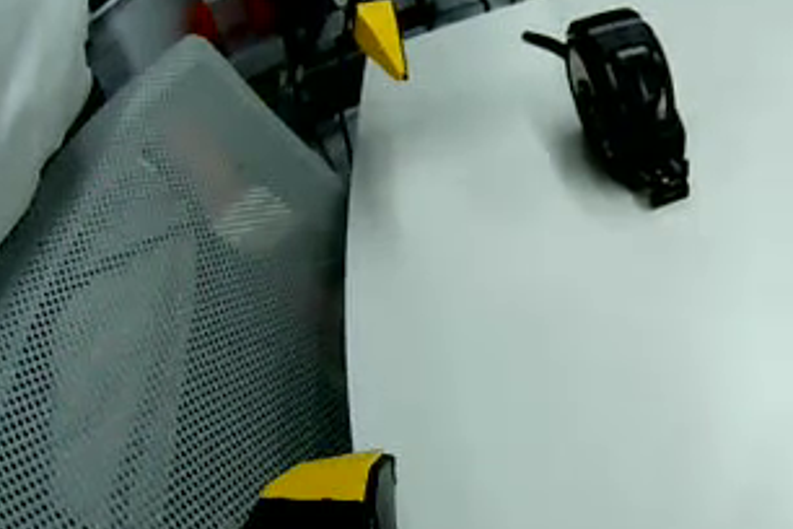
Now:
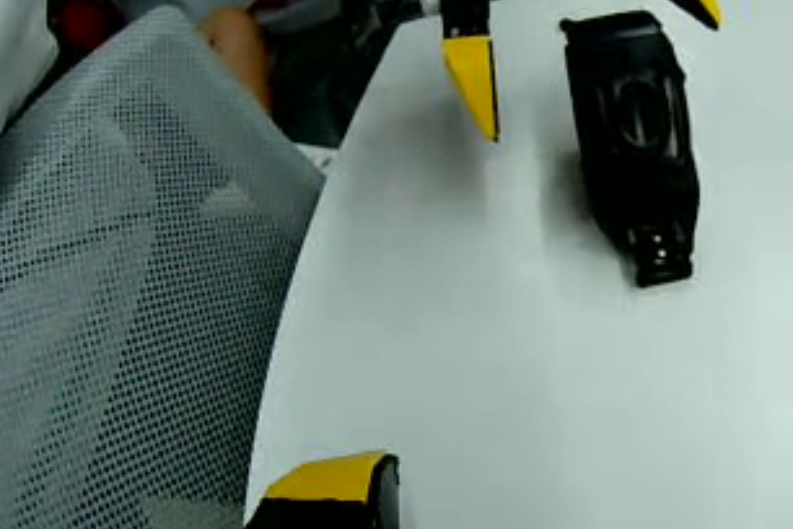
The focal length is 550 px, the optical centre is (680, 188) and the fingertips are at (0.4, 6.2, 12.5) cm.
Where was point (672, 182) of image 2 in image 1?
[663, 132]
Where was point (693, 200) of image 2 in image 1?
[681, 142]
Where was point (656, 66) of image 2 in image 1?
[646, 44]
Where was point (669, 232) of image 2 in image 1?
[667, 166]
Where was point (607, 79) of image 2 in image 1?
[613, 56]
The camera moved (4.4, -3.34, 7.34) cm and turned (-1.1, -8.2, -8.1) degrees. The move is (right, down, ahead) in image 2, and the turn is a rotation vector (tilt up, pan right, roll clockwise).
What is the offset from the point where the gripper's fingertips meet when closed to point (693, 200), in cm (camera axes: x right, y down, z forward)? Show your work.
Match in image 1: (681, 142)
Lens distortion: small
Without the rotation = (681, 142) rotated by (1.1, 8.2, 8.1) degrees = (767, 137)
Parallax in x = 767 - 693 = 74 px
Pixels from centre = 767 - 680 = 87 px
Depth = (focal length × move right - pixels from centre × move ahead) / parallax = (550 × 4.4 - 87 × 7.34) / 74 = (2420 - 638.58) / 74 = 1781.42 / 74 = 24.1 cm
Right of the camera = (x - centre x) × depth / focal length = (693 - 680) × 24.1 / 550 = 0.6 cm
Down from the camera = (y - centre y) × depth / focal length = (200 - 188) × 24.1 / 550 = 0.5 cm
Offset = (right, down, depth) - fingertips = (0.6, 0.5, 24.1) - (0.4, 6.2, 12.5) = (0.2, -5.7, 11.6) cm
Between the fingers? no
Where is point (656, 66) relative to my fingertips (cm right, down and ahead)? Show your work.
Match in image 1: (646, 44)
Lens distortion: small
Without the rotation = (646, 44) rotated by (1.1, 8.2, 8.1) degrees = (746, 34)
Parallax in x = 746 - 656 = 90 px
Pixels from centre = 746 - 680 = 66 px
Depth = (focal length × move right - pixels from centre × move ahead) / parallax = (550 × 4.4 - 66 × 7.34) / 90 = (2420 - 484.44) / 90 = 1935.56 / 90 = 21.5 cm
Right of the camera = (x - centre x) × depth / focal length = (656 - 680) × 21.5 / 550 = -0.9 cm
Down from the camera = (y - centre y) × depth / focal length = (66 - 188) × 21.5 / 550 = -4.8 cm
Offset = (right, down, depth) - fingertips = (-0.9, -4.8, 21.5) - (0.4, 6.2, 12.5) = (-1.3, -11.0, 9.0) cm
Between the fingers? no
